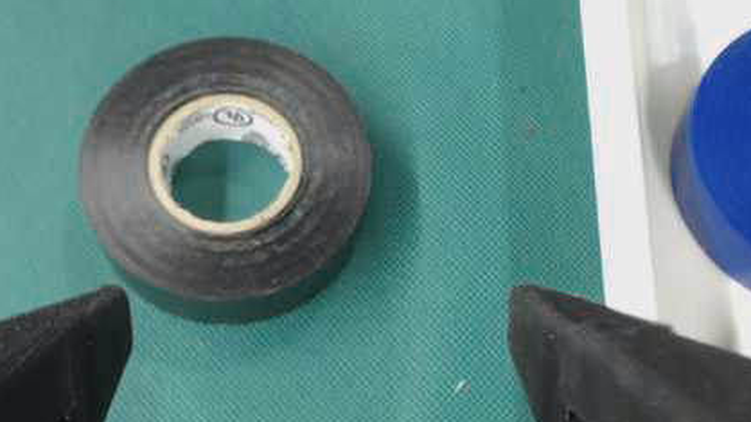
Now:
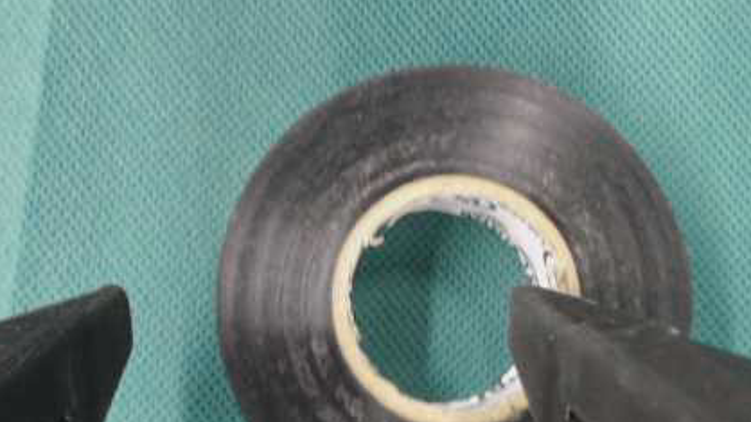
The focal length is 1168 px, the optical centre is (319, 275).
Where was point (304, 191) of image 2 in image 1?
[130, 109]
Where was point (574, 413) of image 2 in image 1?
on the gripper
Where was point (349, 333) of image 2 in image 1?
[161, 186]
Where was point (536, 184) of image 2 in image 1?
[271, 94]
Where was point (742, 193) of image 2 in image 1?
[422, 112]
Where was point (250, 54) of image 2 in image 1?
[106, 61]
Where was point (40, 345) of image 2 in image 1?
on the gripper
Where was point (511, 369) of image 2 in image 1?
[273, 216]
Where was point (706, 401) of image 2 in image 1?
on the gripper
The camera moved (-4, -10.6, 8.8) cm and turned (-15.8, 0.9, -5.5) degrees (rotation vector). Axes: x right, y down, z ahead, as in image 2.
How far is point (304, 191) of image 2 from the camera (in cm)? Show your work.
Match in image 1: (130, 109)
Lens distortion: small
Without the rotation = (130, 109) rotated by (15.8, -0.9, 5.5) degrees = (129, -263)
Parallax in y = -263 - 191 = -454 px
Pixels from centre = -263 - 275 = -538 px
Depth = (focal length * move down - pixels from centre * move ahead) / parallax = (1168 * (-10.6) - (-538) * 8.8) / (-454) = (-12380.8 - (-4734.4)) / (-454) = -7646.4 / (-454) = 16.8 cm
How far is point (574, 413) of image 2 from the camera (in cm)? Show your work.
Match in image 1: it moves with the camera, so can't triangulate
Depth by eye: about 13.1 cm
